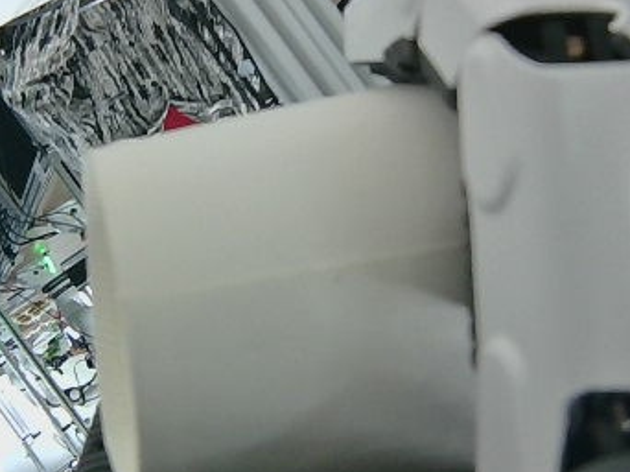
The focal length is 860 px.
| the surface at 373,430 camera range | 4.6 inches |
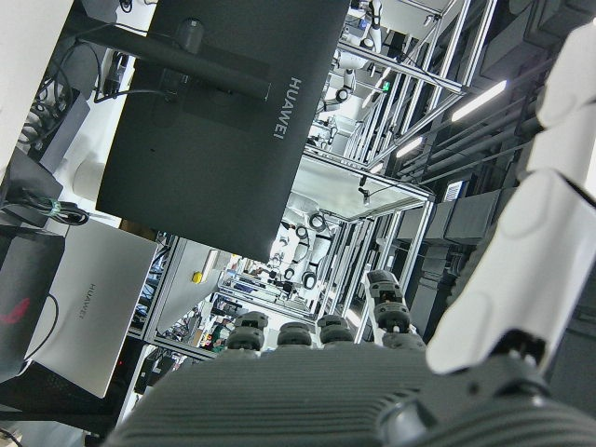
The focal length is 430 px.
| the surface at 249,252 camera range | 29.4 inches |
